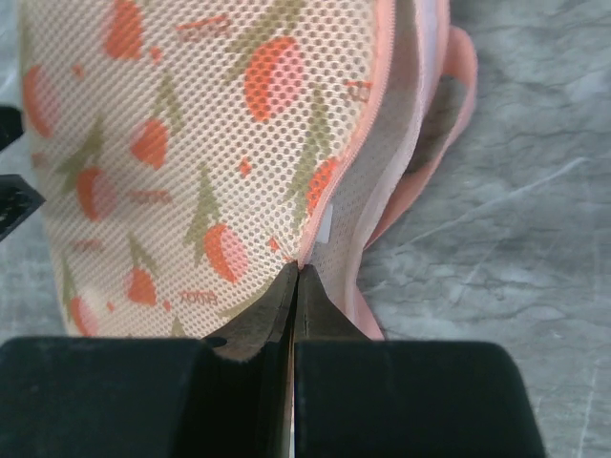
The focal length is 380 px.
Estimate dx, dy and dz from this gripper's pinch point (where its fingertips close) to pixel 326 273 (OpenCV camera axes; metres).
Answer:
(0.011, 0.001, 0.005)

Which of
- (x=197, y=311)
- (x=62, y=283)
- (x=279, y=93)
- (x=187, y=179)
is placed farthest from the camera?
(x=62, y=283)

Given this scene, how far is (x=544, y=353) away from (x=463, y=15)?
0.544ft

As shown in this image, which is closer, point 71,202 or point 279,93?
point 279,93

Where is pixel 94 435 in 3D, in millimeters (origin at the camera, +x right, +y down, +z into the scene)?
(-17, 16, 29)

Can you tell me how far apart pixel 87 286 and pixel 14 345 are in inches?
7.47

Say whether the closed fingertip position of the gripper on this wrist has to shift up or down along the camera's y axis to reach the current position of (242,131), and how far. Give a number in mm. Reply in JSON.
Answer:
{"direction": "up", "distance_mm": 55}

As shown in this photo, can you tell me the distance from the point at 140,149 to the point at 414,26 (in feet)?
0.383

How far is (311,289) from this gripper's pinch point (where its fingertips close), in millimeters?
37

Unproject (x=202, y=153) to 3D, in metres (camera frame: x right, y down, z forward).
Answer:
(-0.044, -0.029, 0.149)

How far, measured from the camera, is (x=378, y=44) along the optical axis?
124mm

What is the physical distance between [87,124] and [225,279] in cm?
8.9

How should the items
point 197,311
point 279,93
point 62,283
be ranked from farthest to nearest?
point 62,283 → point 197,311 → point 279,93

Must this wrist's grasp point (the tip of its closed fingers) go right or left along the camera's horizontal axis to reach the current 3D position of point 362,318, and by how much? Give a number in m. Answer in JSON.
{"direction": "right", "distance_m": 0.032}

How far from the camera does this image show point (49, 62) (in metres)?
0.154

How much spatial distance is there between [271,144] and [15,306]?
300 millimetres

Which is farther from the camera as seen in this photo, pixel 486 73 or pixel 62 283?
pixel 62 283

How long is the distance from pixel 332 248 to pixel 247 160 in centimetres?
4.8

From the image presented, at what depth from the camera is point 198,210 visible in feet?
0.519

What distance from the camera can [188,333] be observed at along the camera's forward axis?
185mm

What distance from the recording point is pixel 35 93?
0.523 ft

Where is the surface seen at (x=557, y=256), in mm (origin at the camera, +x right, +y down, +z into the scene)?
(114, 14, 173)

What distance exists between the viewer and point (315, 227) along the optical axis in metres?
0.139

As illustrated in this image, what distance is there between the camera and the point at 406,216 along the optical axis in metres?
0.188

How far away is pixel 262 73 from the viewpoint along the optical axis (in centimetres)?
13.5

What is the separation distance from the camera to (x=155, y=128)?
0.152 meters

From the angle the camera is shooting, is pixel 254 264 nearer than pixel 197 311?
Yes
